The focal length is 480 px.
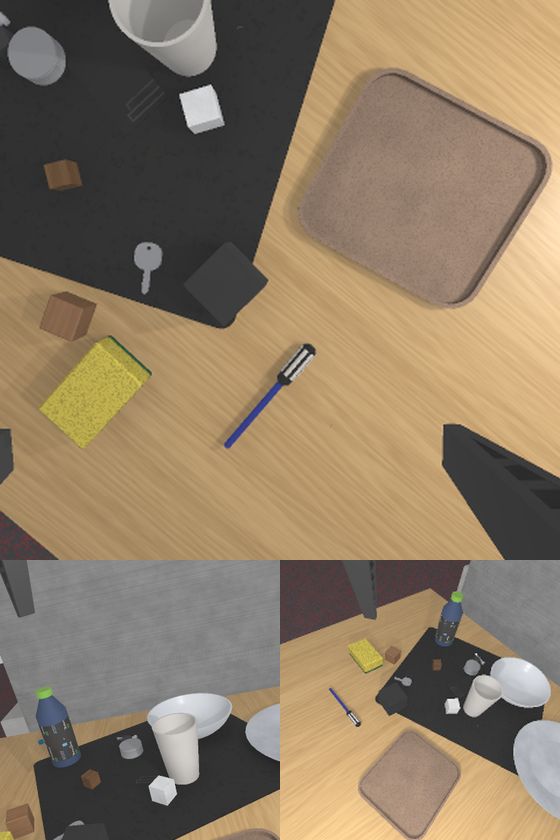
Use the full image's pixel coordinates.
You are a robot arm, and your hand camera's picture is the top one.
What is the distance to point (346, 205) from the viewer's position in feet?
1.442

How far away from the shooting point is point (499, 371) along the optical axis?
1.491 feet

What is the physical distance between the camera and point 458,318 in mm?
451

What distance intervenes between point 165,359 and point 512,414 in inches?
13.04

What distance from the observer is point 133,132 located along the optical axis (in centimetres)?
43.8

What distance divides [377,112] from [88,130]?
266 millimetres

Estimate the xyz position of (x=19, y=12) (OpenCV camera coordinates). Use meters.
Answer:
(-0.242, -0.249, 0.429)

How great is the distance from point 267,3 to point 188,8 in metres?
0.071

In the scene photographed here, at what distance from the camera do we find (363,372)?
45.8 cm

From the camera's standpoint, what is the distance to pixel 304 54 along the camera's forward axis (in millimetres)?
427

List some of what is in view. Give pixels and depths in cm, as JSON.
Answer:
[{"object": "cup", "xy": [169, 25], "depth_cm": 42.1}, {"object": "key", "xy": [147, 261], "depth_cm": 44.7}, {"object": "cube", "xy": [226, 283], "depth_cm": 40.0}, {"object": "tray", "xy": [423, 188], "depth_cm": 43.7}, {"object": "sponge", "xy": [95, 391], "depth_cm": 43.1}, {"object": "screwdriver", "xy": [283, 379], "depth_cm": 44.6}]

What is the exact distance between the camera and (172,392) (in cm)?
46.6

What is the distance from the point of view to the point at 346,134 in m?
0.433

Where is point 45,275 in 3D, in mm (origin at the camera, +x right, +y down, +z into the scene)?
(-231, -5, 457)

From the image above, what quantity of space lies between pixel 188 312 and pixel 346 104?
240 millimetres

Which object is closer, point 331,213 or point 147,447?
point 331,213

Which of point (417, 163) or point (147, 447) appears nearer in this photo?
point (417, 163)

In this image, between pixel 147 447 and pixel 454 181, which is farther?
pixel 147 447
